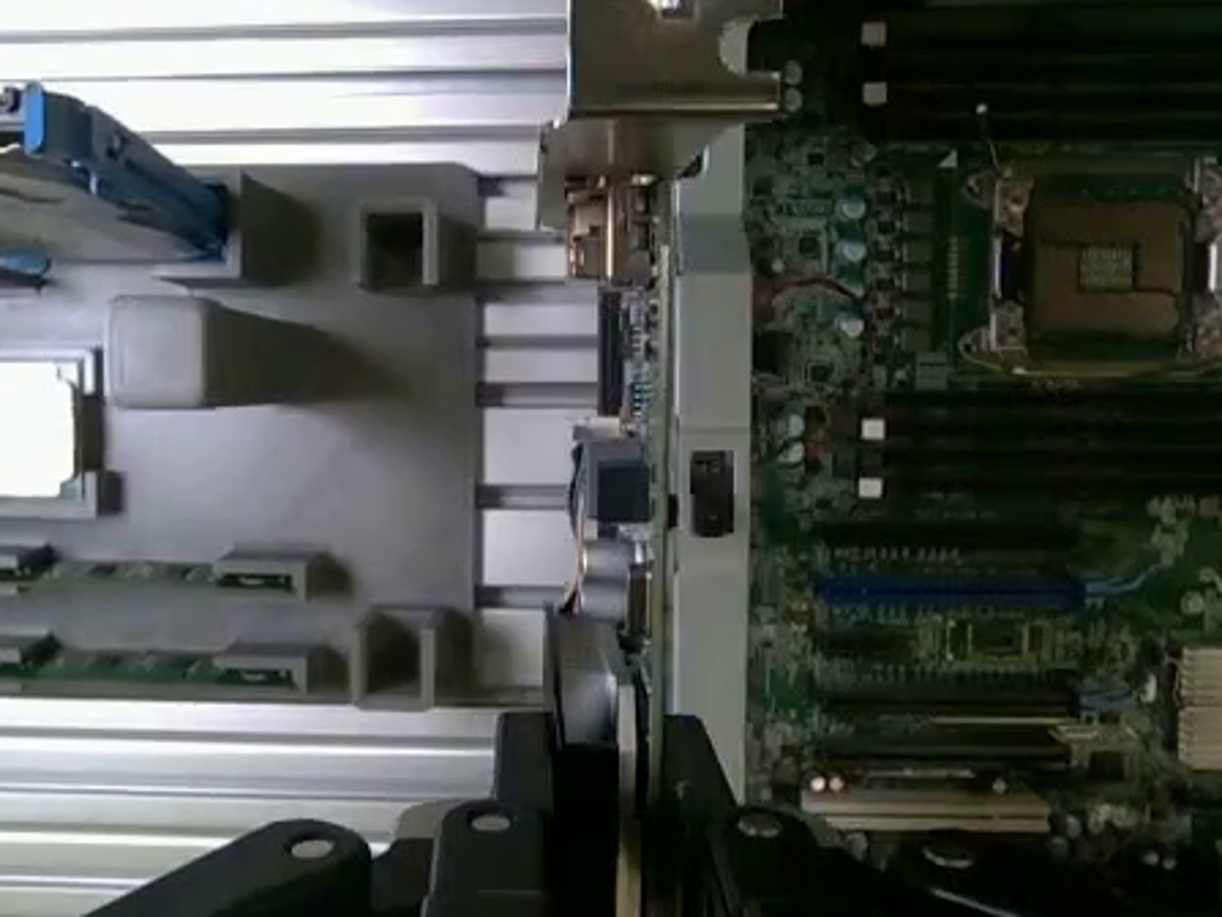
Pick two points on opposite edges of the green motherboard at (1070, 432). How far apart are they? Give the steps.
Actual size ≈ 30.0 cm
Opposite edges: (1070, 9), (1070, 847)
Apparent size = 847 - 9 = 838 px
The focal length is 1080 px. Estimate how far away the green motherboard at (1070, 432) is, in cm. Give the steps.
Depth = focal length · actual size / apparent size = 1080 · 30.0 / 838 = 38.7 cm
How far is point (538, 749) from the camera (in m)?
0.14
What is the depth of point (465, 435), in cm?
41.5
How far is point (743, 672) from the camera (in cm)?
24.6
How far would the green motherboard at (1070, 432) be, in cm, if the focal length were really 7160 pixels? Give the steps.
Depth = focal length · actual size / apparent size = 7160 · 30.0 / 838 = 256.3 cm
